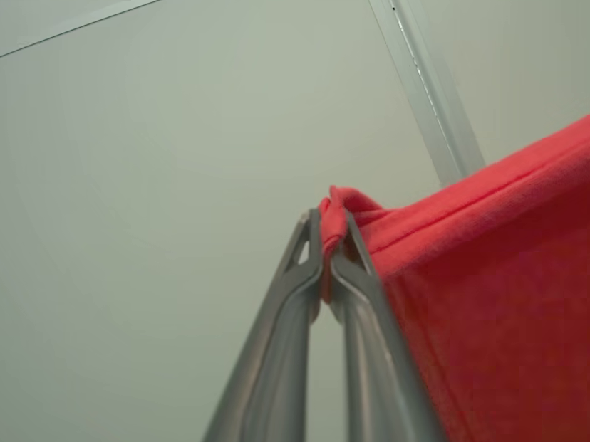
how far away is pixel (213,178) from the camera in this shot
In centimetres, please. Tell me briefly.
Along the camera's viewing axis, pixel (213,178) is 48.1 cm out.

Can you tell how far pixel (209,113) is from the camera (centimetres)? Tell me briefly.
The depth of pixel (209,113) is 48.7 cm.

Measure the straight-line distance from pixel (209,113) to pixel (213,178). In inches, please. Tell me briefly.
The Euclidean distance from pixel (209,113) to pixel (213,178) measures 3.7 in.

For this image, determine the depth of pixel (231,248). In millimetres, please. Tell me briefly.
Pixel (231,248) lies at roughly 475 mm from the camera.

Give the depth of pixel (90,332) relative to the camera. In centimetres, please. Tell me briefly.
The z-distance from the camera to pixel (90,332) is 47.1 cm.

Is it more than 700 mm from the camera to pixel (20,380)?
No.

